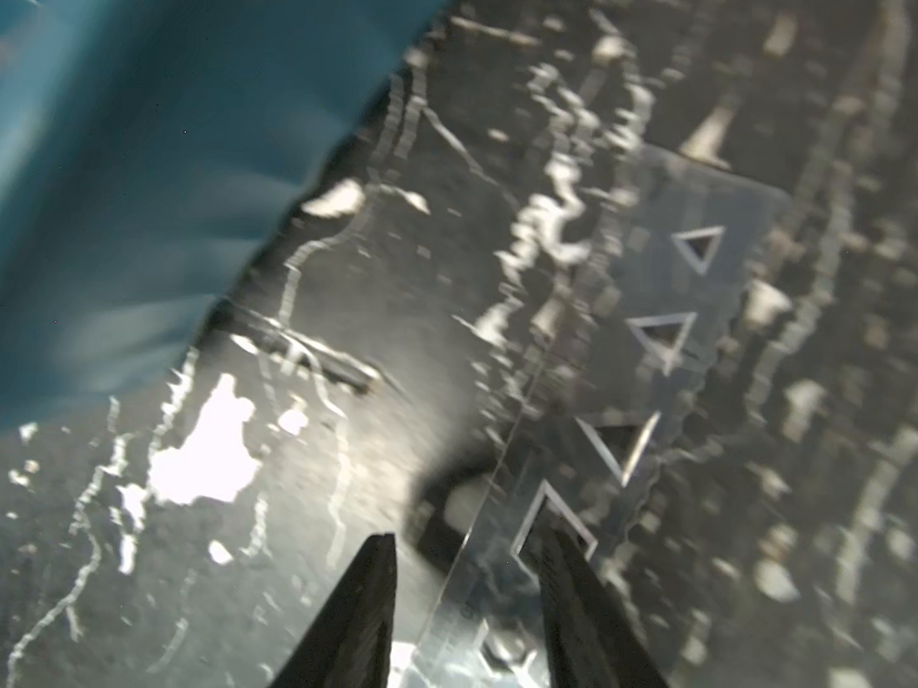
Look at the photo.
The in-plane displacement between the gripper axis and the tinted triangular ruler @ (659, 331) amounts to 3.5 centimetres to the right and 4.4 centimetres up.
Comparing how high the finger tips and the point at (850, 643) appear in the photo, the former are higher.
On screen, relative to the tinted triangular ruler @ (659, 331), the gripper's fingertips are lower.
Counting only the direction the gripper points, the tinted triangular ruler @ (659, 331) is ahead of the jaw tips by 1.8 centimetres.
